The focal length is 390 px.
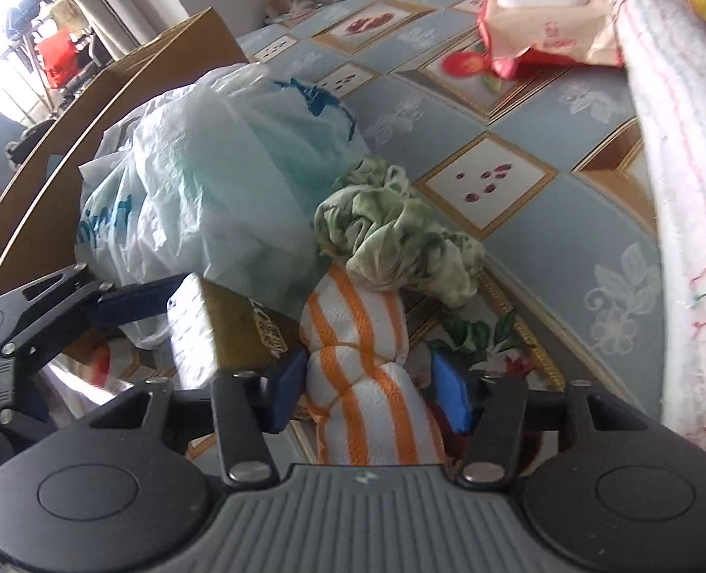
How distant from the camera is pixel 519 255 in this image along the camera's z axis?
0.655 ft

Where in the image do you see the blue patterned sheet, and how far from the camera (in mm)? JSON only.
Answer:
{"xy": [547, 151], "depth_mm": 228}

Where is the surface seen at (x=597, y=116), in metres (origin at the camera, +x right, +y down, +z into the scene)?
(0.174, -0.119, 0.225)

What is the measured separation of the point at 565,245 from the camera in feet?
0.626

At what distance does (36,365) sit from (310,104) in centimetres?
23.4

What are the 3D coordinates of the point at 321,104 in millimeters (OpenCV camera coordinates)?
(-23, -129, 262)

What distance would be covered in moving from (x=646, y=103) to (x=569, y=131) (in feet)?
0.205

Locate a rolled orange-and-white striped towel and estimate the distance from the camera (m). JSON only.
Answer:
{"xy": [361, 364], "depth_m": 0.125}

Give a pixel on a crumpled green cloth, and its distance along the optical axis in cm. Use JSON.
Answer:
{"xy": [393, 226], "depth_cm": 13.3}

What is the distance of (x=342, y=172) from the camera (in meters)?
0.234

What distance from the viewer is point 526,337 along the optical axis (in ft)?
0.577

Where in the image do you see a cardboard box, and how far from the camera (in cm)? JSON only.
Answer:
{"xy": [89, 148], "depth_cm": 27.5}

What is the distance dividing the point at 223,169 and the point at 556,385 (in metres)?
0.188

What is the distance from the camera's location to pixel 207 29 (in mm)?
358

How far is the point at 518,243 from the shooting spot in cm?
20.4

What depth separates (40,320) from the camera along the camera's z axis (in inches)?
5.65

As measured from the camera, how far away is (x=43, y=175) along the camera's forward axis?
43.7 cm

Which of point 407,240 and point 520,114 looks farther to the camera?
point 520,114

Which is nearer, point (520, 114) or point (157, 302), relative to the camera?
point (157, 302)

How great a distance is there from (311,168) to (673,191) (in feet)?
0.664

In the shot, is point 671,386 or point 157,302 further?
point 157,302
